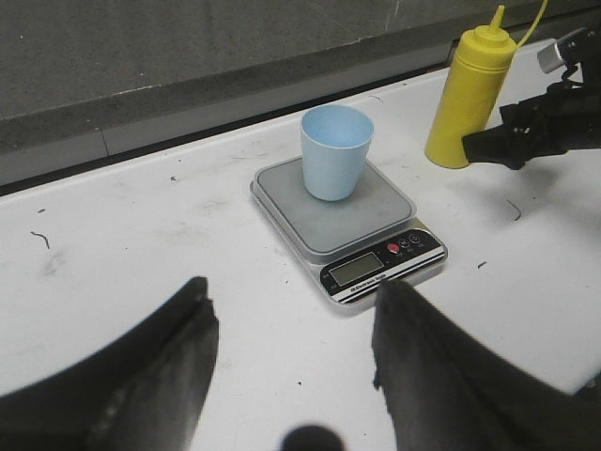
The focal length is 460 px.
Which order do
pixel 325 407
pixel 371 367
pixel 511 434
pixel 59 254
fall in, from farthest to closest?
1. pixel 59 254
2. pixel 371 367
3. pixel 325 407
4. pixel 511 434

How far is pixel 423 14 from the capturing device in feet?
2.447

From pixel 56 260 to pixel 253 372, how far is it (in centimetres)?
23.7

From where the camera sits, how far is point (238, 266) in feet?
1.577

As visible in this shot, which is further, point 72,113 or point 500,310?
point 72,113

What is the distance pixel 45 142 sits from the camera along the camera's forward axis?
0.523 meters

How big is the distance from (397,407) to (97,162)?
57.1 centimetres

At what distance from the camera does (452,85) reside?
55.4cm

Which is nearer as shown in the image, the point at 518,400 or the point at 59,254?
the point at 518,400

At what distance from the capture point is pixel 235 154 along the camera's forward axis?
61.3 cm

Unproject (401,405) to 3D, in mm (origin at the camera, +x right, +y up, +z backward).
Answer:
(21, -43, -99)

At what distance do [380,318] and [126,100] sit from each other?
0.499 metres

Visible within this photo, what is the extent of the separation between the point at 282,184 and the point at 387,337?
0.415 meters

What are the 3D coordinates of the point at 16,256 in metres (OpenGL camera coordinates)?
(-0.291, -0.053, -0.475)

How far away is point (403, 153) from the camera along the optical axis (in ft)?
2.088

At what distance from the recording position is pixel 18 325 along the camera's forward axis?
1.372 feet

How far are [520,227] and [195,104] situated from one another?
0.423 m

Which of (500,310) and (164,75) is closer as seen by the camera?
(500,310)

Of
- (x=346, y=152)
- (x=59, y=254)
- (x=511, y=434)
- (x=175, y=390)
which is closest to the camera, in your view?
(x=511, y=434)

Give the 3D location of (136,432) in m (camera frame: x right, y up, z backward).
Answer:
(-0.025, -0.035, -0.070)

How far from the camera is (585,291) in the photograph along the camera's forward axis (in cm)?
47.8

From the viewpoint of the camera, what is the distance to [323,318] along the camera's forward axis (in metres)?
0.439

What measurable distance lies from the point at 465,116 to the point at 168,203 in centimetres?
37.1
